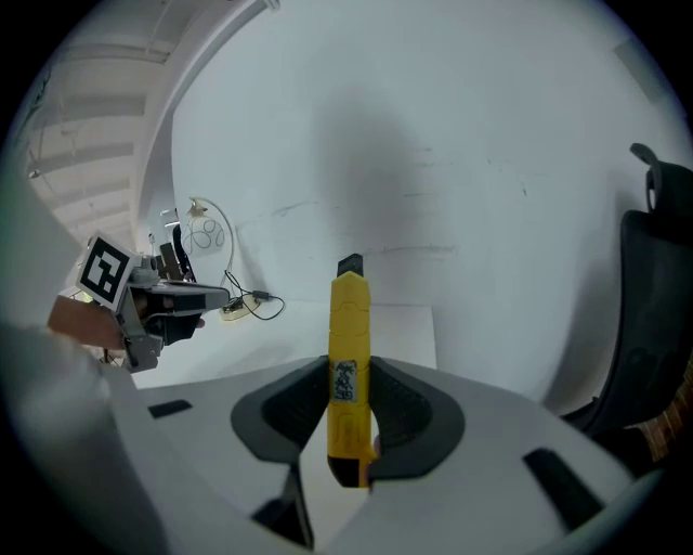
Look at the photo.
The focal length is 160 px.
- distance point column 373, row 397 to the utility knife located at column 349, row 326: 5 cm.
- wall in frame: Yes.
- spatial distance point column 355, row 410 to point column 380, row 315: 31 cm.
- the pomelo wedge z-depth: Not found.
